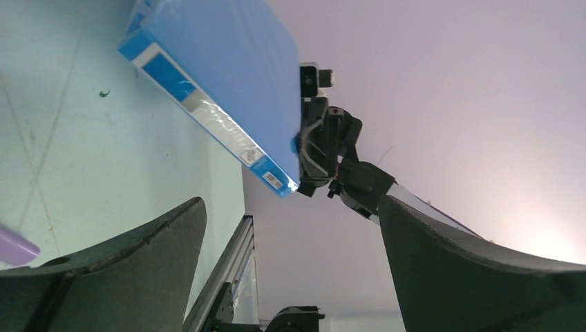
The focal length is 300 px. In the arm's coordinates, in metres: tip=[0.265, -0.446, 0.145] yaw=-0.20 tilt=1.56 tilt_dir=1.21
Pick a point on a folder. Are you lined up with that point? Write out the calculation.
Folder: pixel (222, 77)
Going straight down, the gripper lands at: (35, 209)
Offset right in the image ≈ 0.000 m
Offset up in the image ≈ 0.091 m
Image right, in the arm's axes = (cos(yaw), sin(yaw)) = (cos(-0.20), sin(-0.20)) = (0.980, -0.199)
Image up, in the arm's axes = (-sin(yaw), cos(yaw)) = (0.199, 0.980)
Move = offset right × image right + offset up × image up = 0.000 × (0.980, -0.199) + 0.091 × (0.199, 0.980) = (0.018, 0.089) m
Target = tip + move = (0.265, -0.446) + (0.018, 0.089) = (0.283, -0.357) m
Length of the move = √(0.018² + 0.089²) = 0.091 m
Lined up (within 0.02 m)? 0.091 ≥ 0.02, so no
